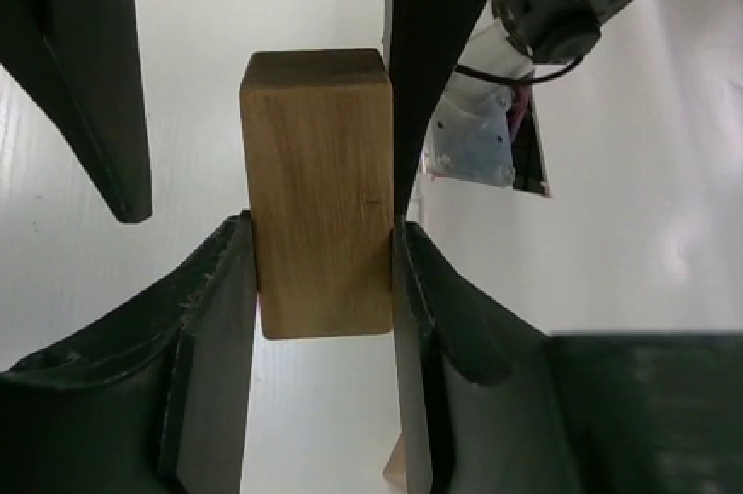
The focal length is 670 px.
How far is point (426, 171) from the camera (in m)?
0.496
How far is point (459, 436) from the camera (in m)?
0.061
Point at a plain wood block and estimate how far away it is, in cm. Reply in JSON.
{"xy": [312, 106], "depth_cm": 13.1}
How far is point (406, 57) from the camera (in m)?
0.140
